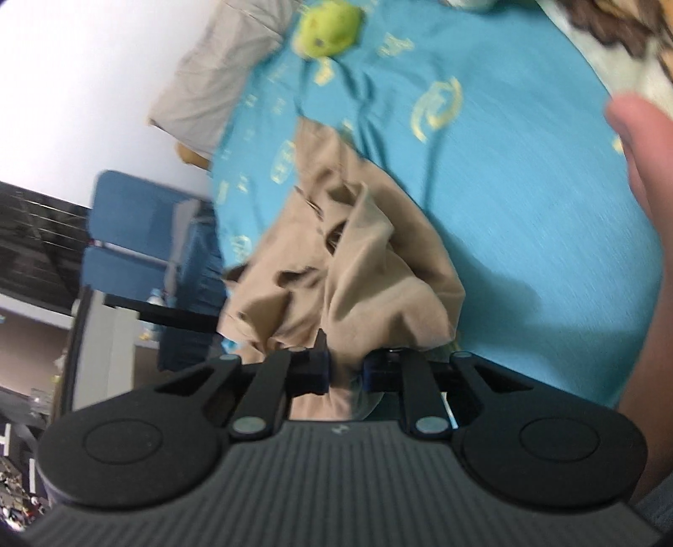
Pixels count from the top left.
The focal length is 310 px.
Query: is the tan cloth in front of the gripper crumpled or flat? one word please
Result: crumpled
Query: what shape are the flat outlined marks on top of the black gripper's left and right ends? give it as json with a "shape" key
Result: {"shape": "circle"}
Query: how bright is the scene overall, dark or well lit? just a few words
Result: fairly well lit
Query: Camera-to-point (x=550, y=275) range?
Result: Point (x=550, y=275) sits about 15.4 centimetres away.
Query: From where the camera sits, does the blue chair at (x=134, y=236) lie nearer than point (x=234, y=250)? True or false?
Result: False
Query: What distance separates point (x=192, y=269) from the camera?
Result: Depth: 108.9 centimetres.
